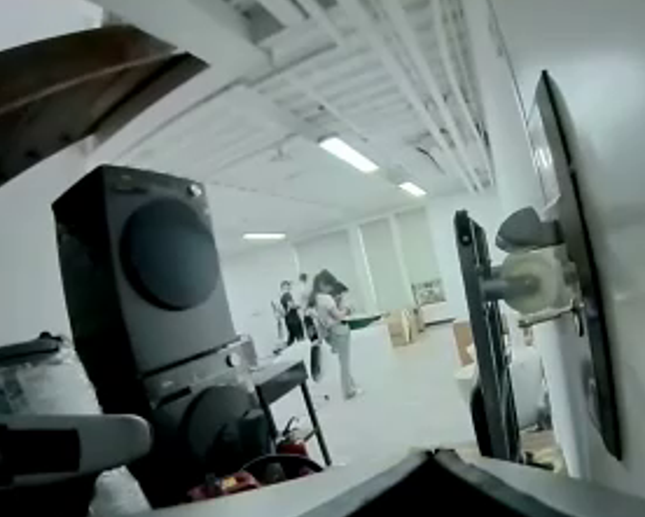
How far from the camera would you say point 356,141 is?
3.715 m

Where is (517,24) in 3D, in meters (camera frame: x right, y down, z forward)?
(0.167, -0.226, 0.264)

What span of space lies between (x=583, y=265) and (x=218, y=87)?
2310 millimetres

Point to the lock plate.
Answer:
[569, 272]

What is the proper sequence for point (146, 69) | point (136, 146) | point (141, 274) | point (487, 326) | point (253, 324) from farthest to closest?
point (253, 324)
point (136, 146)
point (146, 69)
point (141, 274)
point (487, 326)

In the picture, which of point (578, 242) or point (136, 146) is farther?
point (136, 146)

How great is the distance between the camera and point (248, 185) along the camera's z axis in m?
4.367

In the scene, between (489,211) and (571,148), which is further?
(489,211)

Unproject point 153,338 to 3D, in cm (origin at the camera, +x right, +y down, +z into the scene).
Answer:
(-66.9, 29.6, 138.7)

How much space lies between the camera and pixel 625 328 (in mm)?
167

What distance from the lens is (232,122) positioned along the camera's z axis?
9.581 ft

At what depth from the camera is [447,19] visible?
5.500 ft

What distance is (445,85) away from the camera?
234.7cm

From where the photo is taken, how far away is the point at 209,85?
206.0 centimetres

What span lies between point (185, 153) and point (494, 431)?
10.958 feet

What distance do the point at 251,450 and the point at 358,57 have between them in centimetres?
247.9

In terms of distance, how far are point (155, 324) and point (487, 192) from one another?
5603 mm

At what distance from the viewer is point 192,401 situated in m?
1.440
